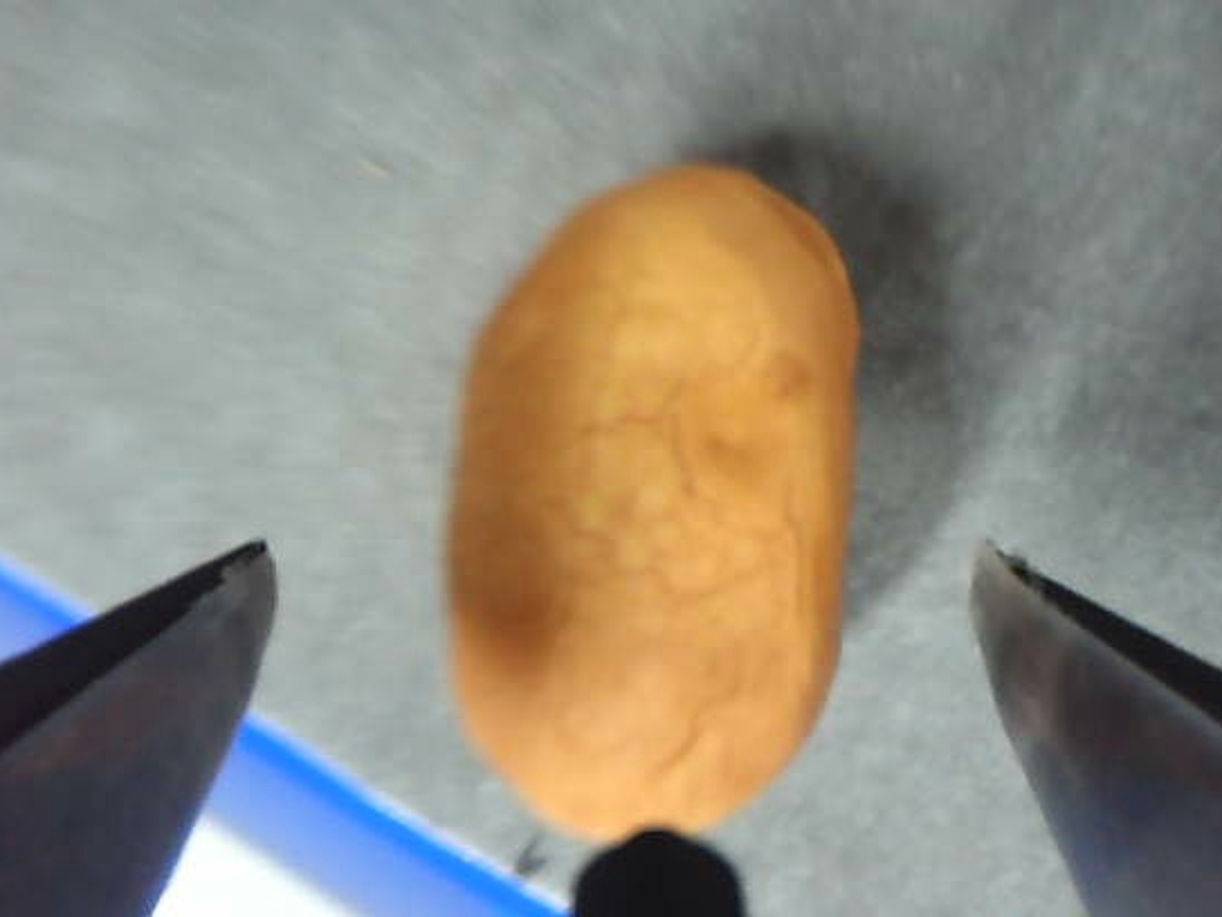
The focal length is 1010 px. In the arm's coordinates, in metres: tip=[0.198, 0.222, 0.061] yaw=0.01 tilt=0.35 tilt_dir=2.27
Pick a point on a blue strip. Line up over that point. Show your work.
Blue strip: at (356, 805)
Spot straight below the gripper: (652, 617)
Gap right in the picture ≈ -0.071 m
Gap up in the picture ≈ -0.064 m
Picture right, in the arm's axes = (cos(yaw), sin(yaw)) = (cos(0.01), sin(0.01)) = (1.000, 0.010)
Picture up, in the arm's axes = (-sin(yaw), cos(yaw)) = (-0.010, 1.000)
Move = gap right × picture right + gap up × picture up = -0.071 × (1.000, 0.010) + (-0.064) × (-0.010, 1.000) = (-0.070, -0.065) m
Target = tip + move = (0.198, 0.222) + (-0.070, -0.065) = (0.128, 0.157) m
Length of the move = √((-0.070)² + (-0.065)²) = 0.096 m
Lined up before the move (within 0.02 m)? 0.096 ≥ 0.02, so no
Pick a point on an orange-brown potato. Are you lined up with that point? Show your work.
Orange-brown potato: at (659, 515)
Spot straight below the gripper: (652, 617)
Gap right in the picture ≈ 0.001 m
Gap up in the picture ≈ 0.013 m
Picture right, in the arm's axes = (cos(yaw), sin(yaw)) = (cos(0.01), sin(0.01)) = (1.000, 0.010)
Picture up, in the arm's axes = (-sin(yaw), cos(yaw)) = (-0.010, 1.000)
Move = gap right × picture right + gap up × picture up = 0.001 × (1.000, 0.010) + 0.013 × (-0.010, 1.000) = (0.001, 0.013) m
Target = tip + move = (0.198, 0.222) + (0.001, 0.013) = (0.199, 0.235) m
Length of the move = √(0.001² + 0.013²) = 0.013 m
Lined up (within 0.02 m)? 0.013 < 0.02, so yes
